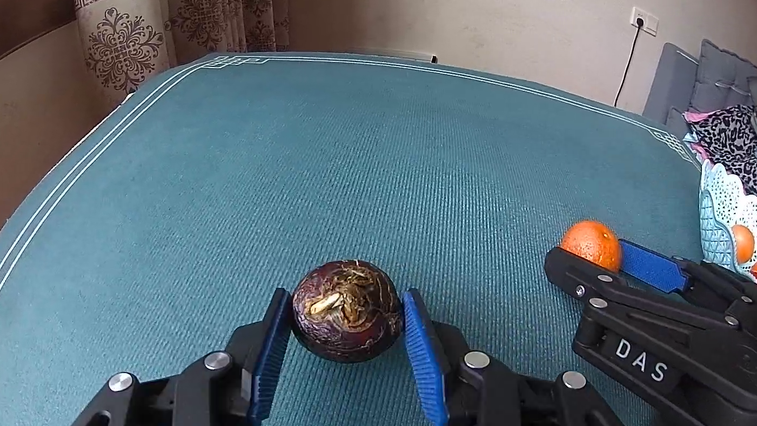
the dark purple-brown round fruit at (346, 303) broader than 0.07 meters No.
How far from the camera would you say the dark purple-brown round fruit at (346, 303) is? 10.7 centimeters.
